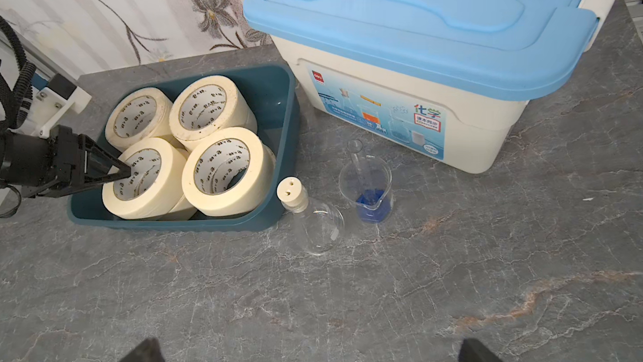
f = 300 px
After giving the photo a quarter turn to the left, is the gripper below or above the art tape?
above
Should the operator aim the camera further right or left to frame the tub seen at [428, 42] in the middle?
right
